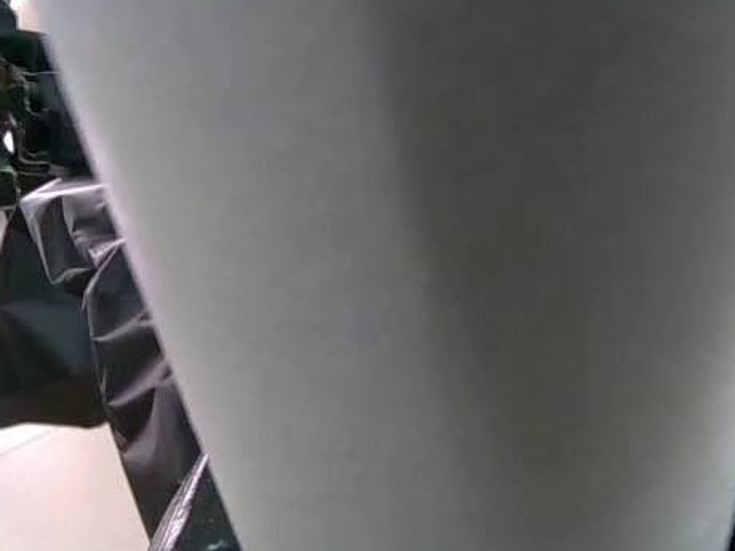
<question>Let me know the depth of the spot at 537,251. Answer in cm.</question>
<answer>4.4 centimetres.</answer>
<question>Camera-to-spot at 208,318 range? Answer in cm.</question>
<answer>5.3 centimetres.</answer>
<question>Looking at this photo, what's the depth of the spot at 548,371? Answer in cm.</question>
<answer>4.8 centimetres.</answer>
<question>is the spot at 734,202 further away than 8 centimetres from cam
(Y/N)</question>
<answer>N.</answer>
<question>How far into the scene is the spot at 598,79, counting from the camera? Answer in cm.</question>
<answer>3.9 centimetres.</answer>
